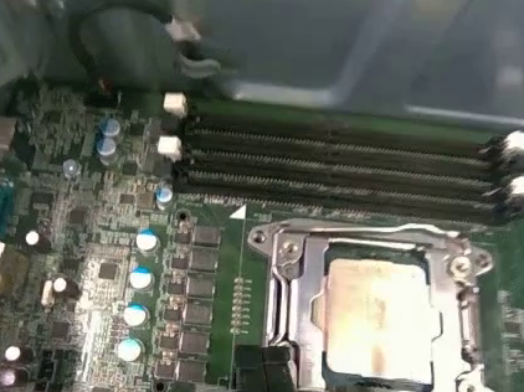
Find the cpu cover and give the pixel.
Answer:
(375, 238)

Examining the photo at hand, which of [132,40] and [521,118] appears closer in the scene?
[132,40]

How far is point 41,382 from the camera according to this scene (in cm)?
17.4

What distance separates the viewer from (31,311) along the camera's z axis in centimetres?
18.4

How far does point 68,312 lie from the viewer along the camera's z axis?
0.611 feet

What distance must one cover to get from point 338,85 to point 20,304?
0.16 meters

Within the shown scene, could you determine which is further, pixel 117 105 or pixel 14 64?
pixel 117 105

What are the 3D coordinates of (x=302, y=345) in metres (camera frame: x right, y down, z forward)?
(0.015, 0.056, 0.187)

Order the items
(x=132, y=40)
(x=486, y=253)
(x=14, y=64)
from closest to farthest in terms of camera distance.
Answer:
(x=14, y=64), (x=132, y=40), (x=486, y=253)

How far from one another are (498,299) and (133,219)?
0.15 meters

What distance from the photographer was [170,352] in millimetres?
186

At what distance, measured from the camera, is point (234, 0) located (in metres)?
0.17

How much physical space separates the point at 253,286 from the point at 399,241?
6.3 centimetres

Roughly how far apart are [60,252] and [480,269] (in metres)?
0.17

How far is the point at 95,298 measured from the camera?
0.19 metres

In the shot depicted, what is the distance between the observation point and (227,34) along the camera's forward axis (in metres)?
0.19

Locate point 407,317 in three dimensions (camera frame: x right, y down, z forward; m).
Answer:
(0.056, 0.046, 0.194)

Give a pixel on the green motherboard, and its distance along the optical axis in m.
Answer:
(82, 262), 0.193 m

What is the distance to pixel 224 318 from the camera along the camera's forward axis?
0.633ft
